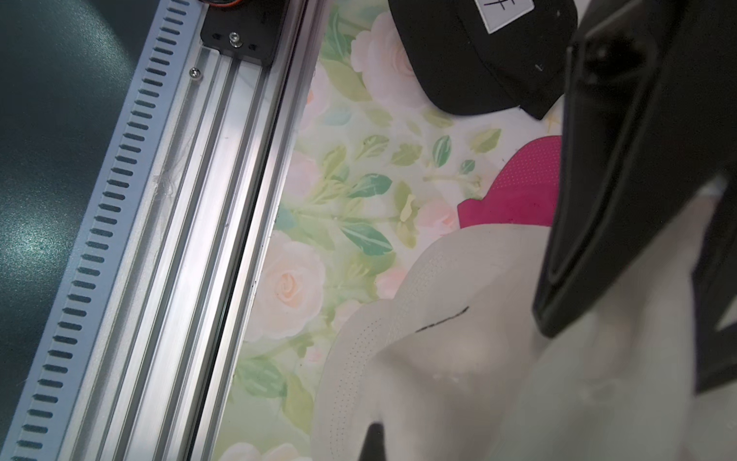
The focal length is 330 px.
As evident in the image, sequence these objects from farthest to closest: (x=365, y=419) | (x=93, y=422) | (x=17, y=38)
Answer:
(x=17, y=38)
(x=93, y=422)
(x=365, y=419)

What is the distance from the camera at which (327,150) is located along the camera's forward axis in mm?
341

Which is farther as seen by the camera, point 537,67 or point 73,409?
point 537,67

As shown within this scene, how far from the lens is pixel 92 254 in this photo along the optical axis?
301 mm

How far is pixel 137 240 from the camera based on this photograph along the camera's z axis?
307mm

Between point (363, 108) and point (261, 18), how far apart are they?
13.0 cm

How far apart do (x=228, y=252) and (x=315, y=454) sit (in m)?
0.188

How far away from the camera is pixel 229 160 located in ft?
1.083

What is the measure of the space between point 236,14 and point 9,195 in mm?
252

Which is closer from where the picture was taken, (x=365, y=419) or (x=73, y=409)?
(x=365, y=419)

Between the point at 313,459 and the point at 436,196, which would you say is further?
the point at 436,196

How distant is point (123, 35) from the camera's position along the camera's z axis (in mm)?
340

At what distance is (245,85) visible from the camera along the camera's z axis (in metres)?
0.346

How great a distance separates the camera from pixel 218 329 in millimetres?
301

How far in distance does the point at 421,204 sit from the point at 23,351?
0.362m

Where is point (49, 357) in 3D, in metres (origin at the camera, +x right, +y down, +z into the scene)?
(-0.264, 0.099, 0.282)

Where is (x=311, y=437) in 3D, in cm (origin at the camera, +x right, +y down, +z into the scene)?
(-5.1, 17.5, 29.0)

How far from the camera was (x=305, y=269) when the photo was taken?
1.040ft

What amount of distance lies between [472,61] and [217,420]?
1.344 ft

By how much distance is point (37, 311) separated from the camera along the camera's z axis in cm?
28.8

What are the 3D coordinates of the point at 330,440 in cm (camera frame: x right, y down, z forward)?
(-3.4, 17.8, 29.0)

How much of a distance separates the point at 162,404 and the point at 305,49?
343 millimetres

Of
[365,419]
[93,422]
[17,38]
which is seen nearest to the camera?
[365,419]
